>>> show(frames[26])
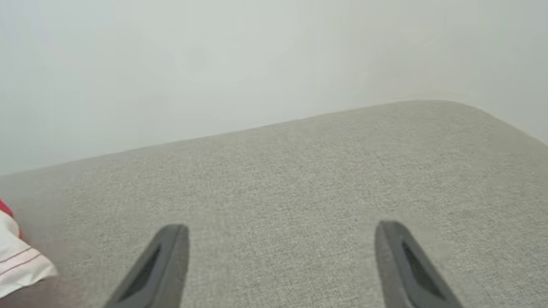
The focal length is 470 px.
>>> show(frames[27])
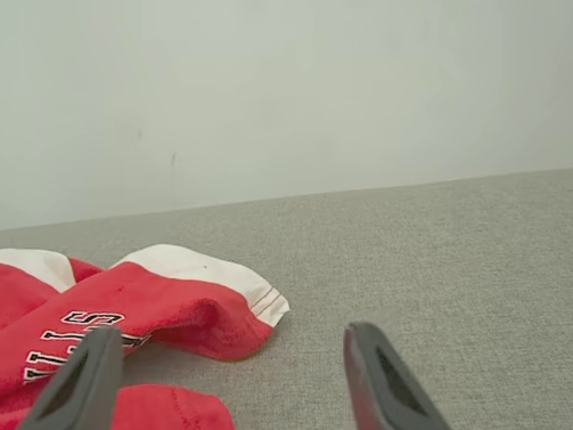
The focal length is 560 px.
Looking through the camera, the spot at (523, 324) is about 28.7 centimeters away.
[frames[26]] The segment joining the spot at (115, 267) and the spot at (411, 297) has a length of 23.2 centimeters.
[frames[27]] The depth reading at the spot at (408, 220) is 41.8 centimeters.
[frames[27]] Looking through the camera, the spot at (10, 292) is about 28.8 centimeters away.
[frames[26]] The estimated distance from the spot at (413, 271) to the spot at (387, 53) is 61.8 centimeters.
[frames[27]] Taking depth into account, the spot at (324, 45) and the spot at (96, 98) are 26.5 centimeters apart.
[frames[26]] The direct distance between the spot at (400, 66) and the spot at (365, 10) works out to 9.5 centimeters.
